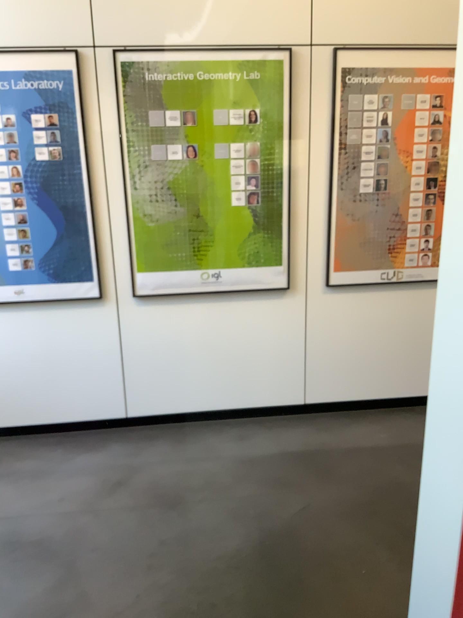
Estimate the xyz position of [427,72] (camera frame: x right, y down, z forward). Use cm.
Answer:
(106, -124, 282)

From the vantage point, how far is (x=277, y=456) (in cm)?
288

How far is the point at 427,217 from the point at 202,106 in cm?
145

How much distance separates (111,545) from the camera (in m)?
2.22

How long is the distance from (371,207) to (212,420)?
1.57 meters

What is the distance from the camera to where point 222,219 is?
9.56 ft

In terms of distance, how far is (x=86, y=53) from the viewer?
2.62 meters

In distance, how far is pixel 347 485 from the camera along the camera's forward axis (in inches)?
103

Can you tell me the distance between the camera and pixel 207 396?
3145 mm

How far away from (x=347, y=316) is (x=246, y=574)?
5.33 feet

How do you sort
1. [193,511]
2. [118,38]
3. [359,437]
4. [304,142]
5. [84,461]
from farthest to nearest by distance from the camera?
[359,437]
[304,142]
[118,38]
[193,511]
[84,461]

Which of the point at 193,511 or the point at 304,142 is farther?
the point at 304,142

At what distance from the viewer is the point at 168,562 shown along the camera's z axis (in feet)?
7.00

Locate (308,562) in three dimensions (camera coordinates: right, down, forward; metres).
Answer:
(0.32, 1.06, 2.13)

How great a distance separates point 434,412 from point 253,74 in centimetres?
226

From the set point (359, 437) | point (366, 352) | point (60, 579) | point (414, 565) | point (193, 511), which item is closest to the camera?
point (414, 565)

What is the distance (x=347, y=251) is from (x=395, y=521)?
147 cm

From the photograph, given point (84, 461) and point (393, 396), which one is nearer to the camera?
point (84, 461)

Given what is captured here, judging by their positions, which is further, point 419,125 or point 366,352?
point 366,352

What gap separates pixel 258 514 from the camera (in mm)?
2406

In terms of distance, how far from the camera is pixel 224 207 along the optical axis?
290 centimetres

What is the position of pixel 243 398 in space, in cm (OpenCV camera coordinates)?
(8, 60, 323)

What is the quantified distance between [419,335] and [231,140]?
1.67 m
